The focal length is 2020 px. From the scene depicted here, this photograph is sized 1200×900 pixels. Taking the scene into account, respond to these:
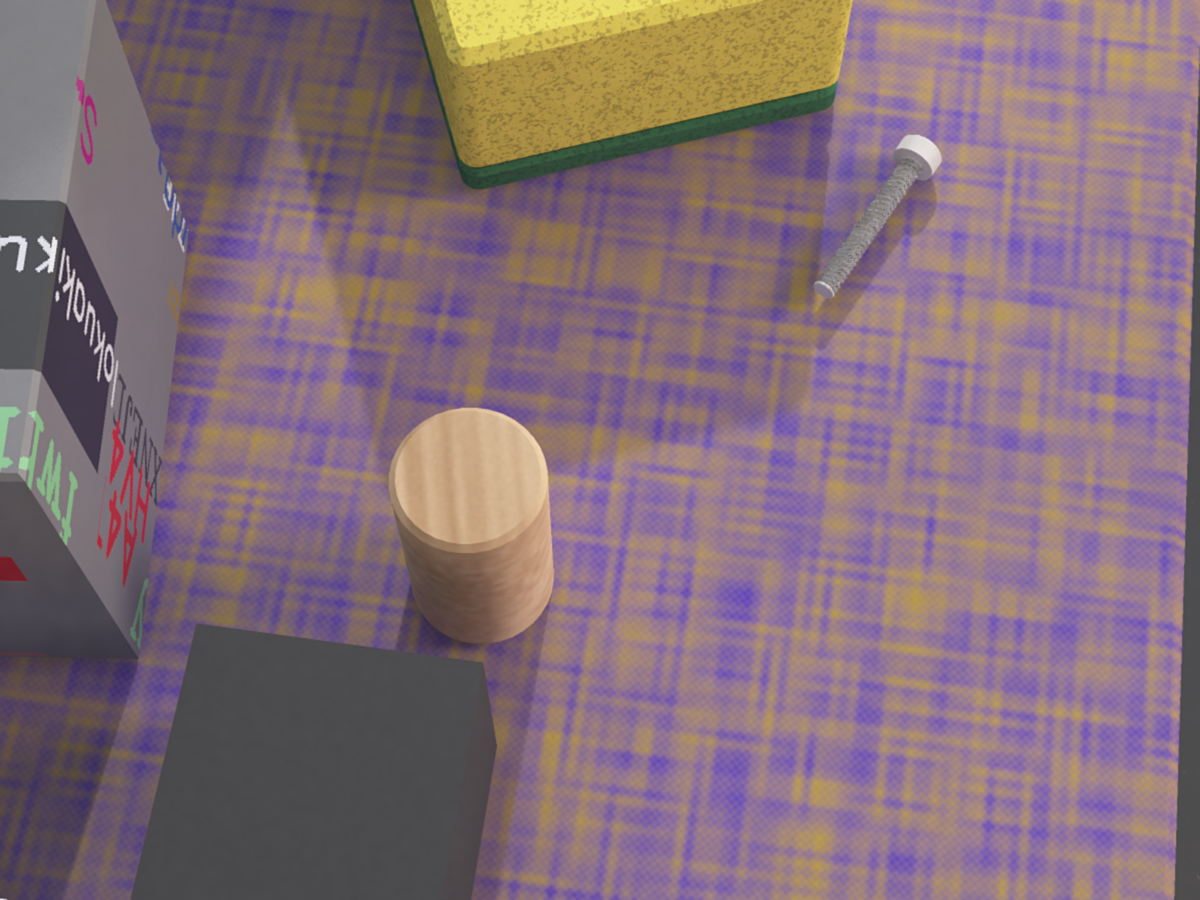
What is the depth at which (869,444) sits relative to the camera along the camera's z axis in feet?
1.07

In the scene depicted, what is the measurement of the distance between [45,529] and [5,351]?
0.95 inches

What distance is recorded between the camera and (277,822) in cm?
26.0

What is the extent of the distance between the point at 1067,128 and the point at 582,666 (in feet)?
0.42

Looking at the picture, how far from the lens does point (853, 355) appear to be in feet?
1.09

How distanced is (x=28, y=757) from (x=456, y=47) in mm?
126

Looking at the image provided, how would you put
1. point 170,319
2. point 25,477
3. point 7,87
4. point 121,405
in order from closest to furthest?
1. point 25,477
2. point 7,87
3. point 121,405
4. point 170,319

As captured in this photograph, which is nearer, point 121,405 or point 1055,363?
point 121,405

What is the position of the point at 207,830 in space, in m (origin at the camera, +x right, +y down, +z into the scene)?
(-0.050, 0.049, 0.260)

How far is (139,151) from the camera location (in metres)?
0.30

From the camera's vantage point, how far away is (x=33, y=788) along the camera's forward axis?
0.30 meters

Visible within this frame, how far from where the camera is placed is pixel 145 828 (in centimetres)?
29.9

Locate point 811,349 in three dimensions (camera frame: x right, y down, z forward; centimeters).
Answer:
(3.5, -1.7, 33.3)

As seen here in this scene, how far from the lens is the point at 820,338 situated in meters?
0.33

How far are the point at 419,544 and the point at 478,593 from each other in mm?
15

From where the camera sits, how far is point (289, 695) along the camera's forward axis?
0.27 metres

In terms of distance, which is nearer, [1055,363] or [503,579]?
[503,579]

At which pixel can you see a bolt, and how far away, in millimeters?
[909,168], 341 millimeters
